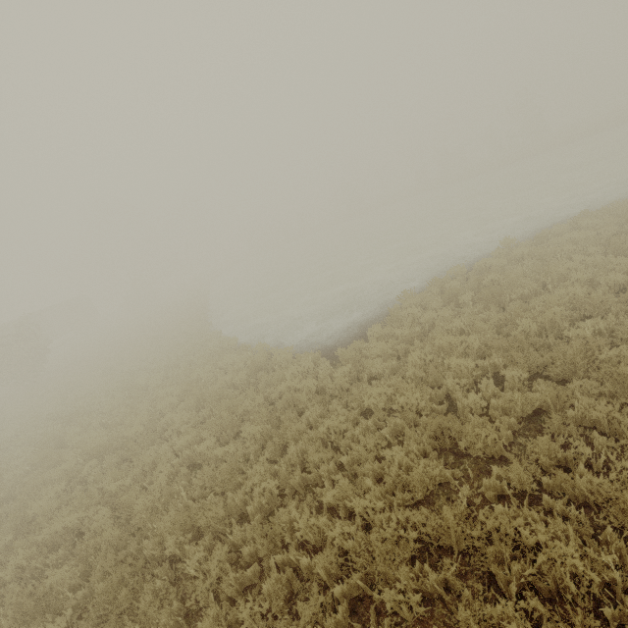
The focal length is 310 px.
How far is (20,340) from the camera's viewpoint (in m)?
22.9

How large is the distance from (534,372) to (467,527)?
373 centimetres

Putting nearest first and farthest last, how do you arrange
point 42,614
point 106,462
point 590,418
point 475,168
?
point 590,418 → point 42,614 → point 106,462 → point 475,168

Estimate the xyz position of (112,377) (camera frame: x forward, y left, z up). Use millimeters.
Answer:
(17391, 11168, -3505)

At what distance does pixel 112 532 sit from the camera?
5.91 metres

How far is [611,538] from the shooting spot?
3.41 m

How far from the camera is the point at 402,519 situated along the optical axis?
4309 millimetres

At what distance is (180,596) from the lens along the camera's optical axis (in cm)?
470

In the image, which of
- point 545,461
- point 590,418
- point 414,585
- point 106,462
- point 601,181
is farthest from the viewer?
point 601,181

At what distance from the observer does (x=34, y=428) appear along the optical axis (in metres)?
14.4

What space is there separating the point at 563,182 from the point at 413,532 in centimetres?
2672

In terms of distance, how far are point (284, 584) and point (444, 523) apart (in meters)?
2.32

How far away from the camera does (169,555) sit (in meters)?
5.68

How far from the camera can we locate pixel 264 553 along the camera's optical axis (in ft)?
15.3

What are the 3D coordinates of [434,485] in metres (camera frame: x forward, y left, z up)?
(4.98, -1.91, -2.72)

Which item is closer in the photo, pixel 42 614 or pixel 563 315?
pixel 42 614

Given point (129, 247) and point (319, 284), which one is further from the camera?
point (129, 247)

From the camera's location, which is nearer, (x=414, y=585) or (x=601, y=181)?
(x=414, y=585)

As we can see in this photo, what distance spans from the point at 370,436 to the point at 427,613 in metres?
2.63

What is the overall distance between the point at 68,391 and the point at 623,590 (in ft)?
75.8

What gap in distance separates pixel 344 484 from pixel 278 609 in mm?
1716

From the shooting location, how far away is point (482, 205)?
83.4 feet
